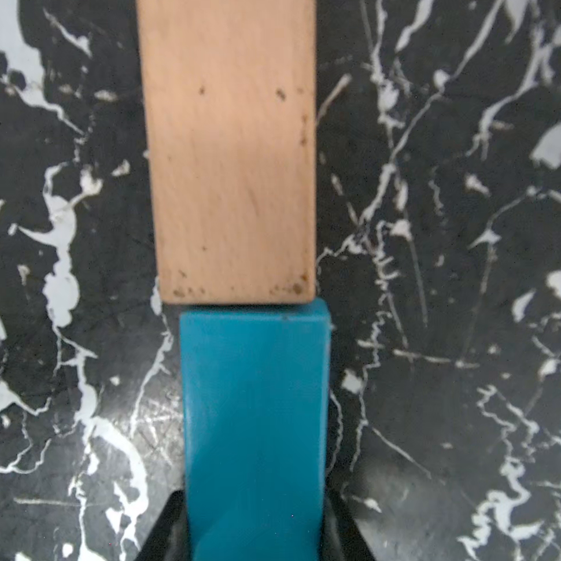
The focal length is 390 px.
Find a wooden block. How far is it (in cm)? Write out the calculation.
Location: (226, 2)
Opposite edges: (146, 119), (314, 119)
Size in pixels = 314 − 146 = 168 px
Real size ≈ 2.9 cm
Depth = focal length × real size ÷ size in pixels = 390 × 2.9 ÷ 168 = 6.7 cm
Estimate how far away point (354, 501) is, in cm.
9.4
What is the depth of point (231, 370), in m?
0.073
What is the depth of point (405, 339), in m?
0.085
